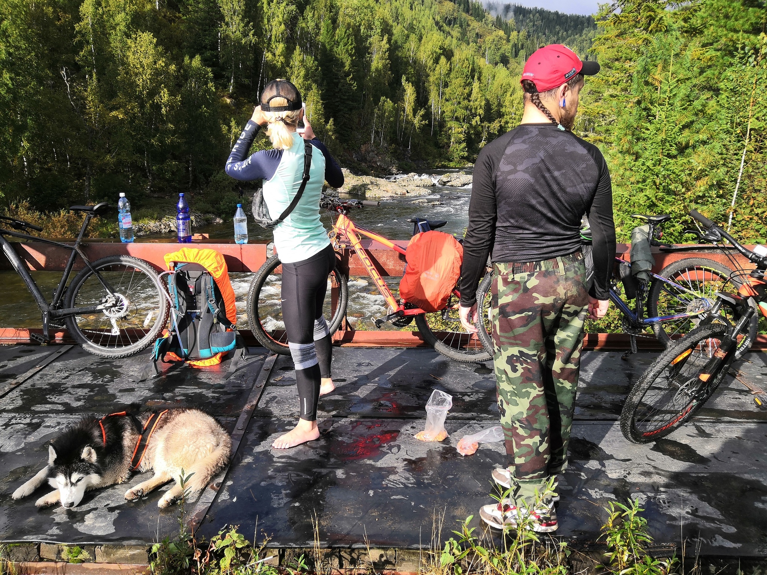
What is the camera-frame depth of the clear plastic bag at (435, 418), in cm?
340.4
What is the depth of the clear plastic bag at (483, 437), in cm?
331.4
